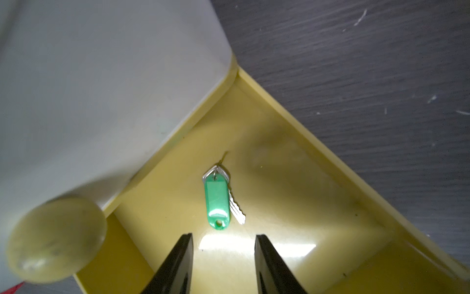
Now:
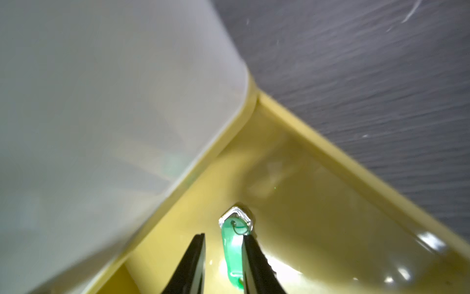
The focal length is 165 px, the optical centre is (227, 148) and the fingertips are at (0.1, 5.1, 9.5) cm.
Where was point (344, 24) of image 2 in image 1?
[312, 21]
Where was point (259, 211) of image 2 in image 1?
[235, 170]
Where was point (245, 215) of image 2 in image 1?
[224, 172]
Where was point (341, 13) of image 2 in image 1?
[311, 11]
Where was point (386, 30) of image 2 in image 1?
[342, 31]
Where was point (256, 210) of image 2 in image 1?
[233, 169]
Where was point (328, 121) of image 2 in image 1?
[293, 100]
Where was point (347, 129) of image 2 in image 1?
[306, 107]
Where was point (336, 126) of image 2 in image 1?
[298, 104]
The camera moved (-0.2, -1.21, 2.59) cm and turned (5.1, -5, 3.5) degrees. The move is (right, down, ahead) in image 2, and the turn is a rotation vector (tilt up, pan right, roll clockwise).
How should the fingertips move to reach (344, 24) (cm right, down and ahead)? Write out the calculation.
In image 1: (312, 21)
Lens distortion: small
Corrected for the turn = (312, 21) rotated by (-5.1, 5, -3.5) degrees = (317, 33)
Disparity in x = 317 − 344 = -27 px
Pixels from centre = 317 − 227 = 90 px
Depth = (focal length × move right − pixels from centre × move ahead) / disparity = (165 × (-0.2) − 90 × 2.59) / (-27) = (-33 − 233.1) / (-27) = -266.1 / (-27) = 9.9 cm
Right of the camera ≈ 7.0 cm
Down from the camera ≈ -6.9 cm
From the fingertips = (right, down, depth) − fingertips = (7.0, -6.9, 9.9) − (0.1, 5.1, 9.5) = (6.9, -12.0, 0.4) cm
Between the fingers? no
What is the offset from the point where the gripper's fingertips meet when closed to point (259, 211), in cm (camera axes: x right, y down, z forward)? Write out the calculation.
In image 1: (235, 170)
Lens distortion: small, but non-square pixels can throw off triangulation
Depth ≈ 12.2 cm
Right of the camera ≈ 2.4 cm
Down from the camera ≈ 4.4 cm
From the fingertips = (right, down, depth) − fingertips = (2.4, 4.4, 12.2) − (0.1, 5.1, 9.5) = (2.3, -0.7, 2.7) cm
Between the fingers? no
